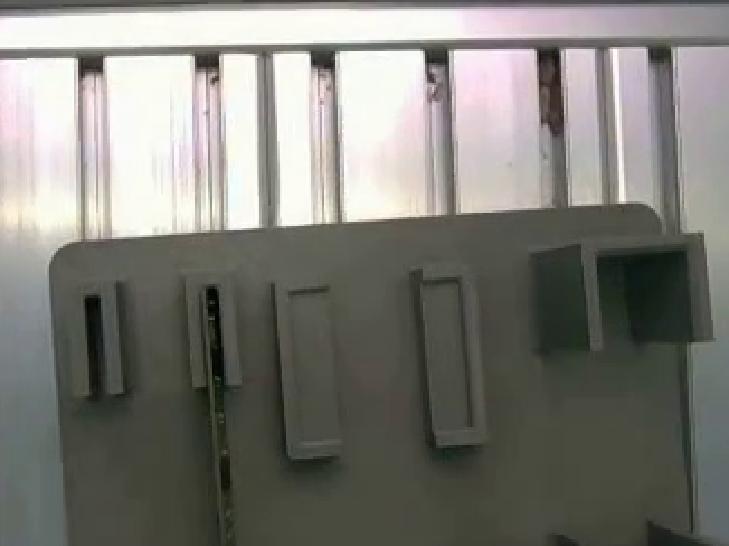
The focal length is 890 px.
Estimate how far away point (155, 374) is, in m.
0.290
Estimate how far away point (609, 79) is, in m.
0.310
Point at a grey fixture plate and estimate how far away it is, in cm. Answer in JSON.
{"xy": [408, 475], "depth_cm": 29.1}
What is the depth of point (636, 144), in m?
0.307
